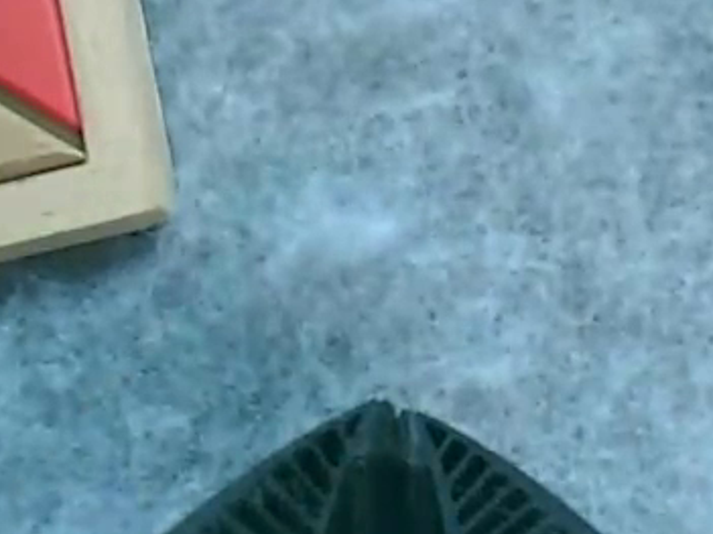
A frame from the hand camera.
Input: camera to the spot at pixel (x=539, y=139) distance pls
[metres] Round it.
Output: 0.14
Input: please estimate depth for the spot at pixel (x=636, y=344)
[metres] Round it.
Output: 0.13
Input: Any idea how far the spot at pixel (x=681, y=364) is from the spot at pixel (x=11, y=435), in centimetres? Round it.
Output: 10
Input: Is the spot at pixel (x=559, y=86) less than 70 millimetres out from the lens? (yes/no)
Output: No
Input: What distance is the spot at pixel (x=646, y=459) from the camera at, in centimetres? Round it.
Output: 13
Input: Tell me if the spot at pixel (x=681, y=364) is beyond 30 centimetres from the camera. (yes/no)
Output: No
